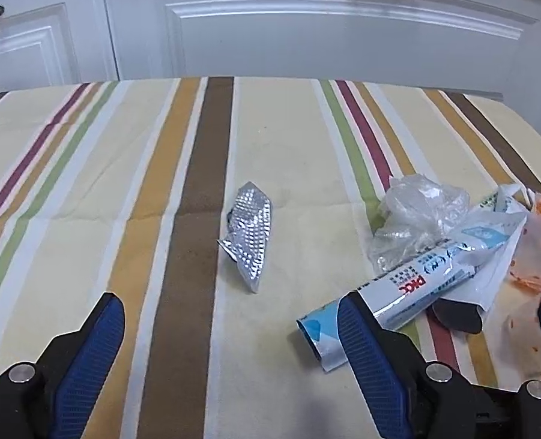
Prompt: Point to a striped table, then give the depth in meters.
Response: column 50, row 238, 0.217m

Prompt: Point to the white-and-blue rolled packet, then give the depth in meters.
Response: column 400, row 298, 0.158m

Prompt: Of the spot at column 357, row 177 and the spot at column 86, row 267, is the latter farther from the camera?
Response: No

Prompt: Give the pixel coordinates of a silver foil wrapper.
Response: column 248, row 234

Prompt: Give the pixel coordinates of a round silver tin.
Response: Not visible

